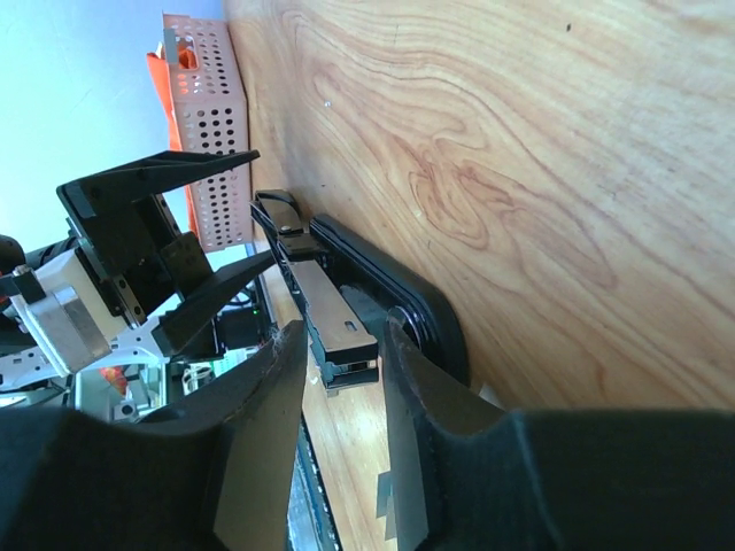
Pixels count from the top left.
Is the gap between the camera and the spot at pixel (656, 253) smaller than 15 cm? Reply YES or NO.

YES

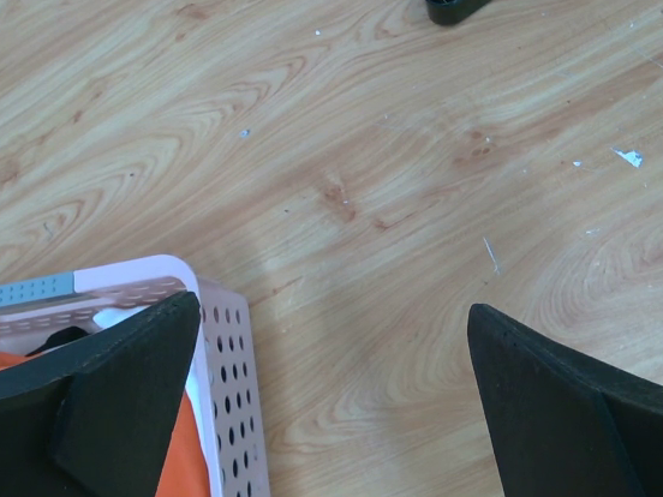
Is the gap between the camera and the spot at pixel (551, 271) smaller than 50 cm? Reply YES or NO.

YES

